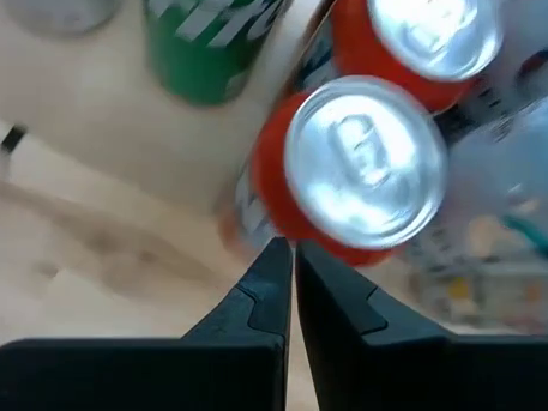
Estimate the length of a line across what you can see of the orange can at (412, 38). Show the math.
Actual size ~ 6.7 cm
Edge pixels: (322, 23), (497, 53)
Size in pixels = sqrt((497 - 322)**2 + (53 - 23)**2) = 178 px
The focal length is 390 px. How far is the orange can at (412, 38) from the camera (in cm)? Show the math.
Depth = focal length * actual size / size in pixels = 390 * 6.7 / 178 = 14.7 cm
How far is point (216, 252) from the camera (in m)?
0.370
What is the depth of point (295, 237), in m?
0.124
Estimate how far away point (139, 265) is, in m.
0.351
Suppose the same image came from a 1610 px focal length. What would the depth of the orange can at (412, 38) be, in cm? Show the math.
Depth = focal length * actual size / size in pixels = 1610 * 6.7 / 178 = 60.6 cm
